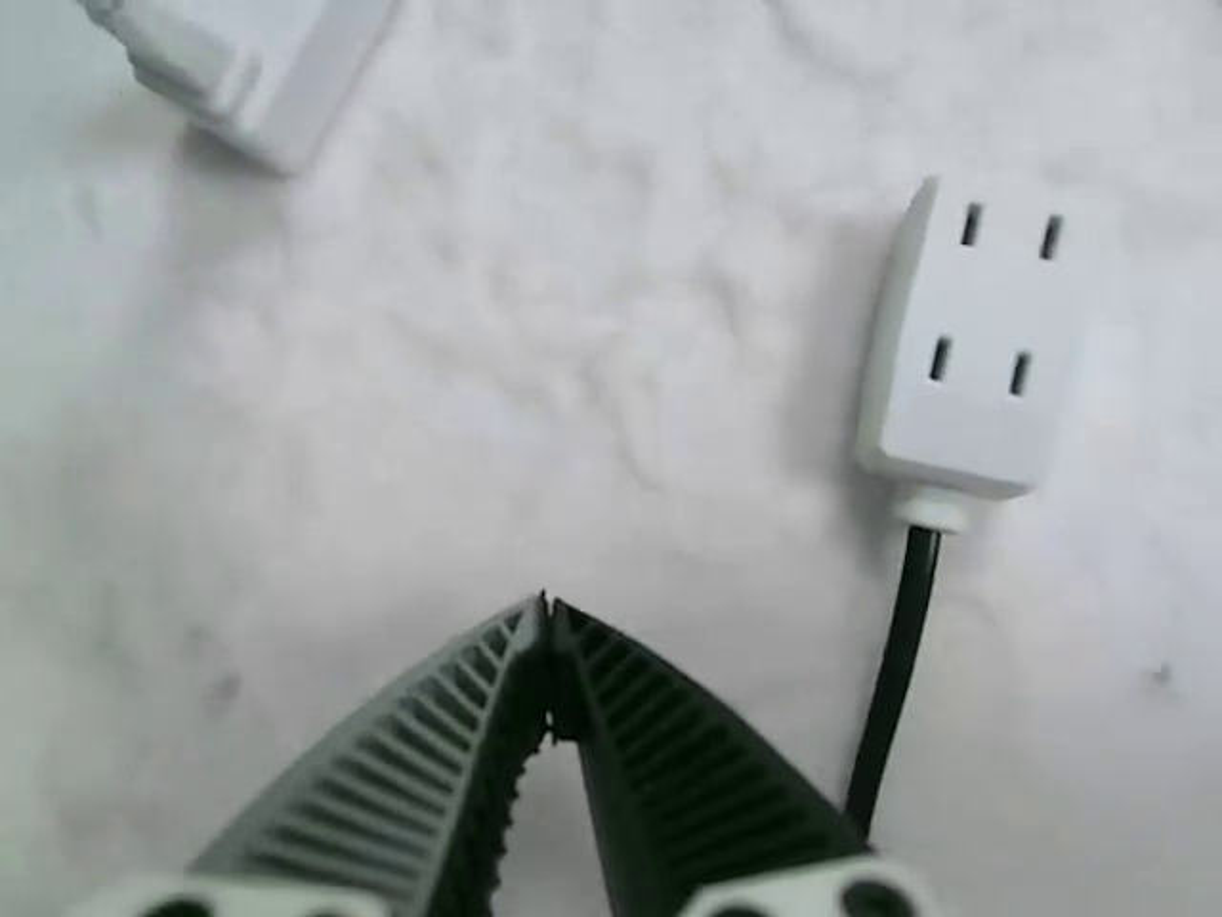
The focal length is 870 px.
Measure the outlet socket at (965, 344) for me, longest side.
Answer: I'd guess 4.0 cm.
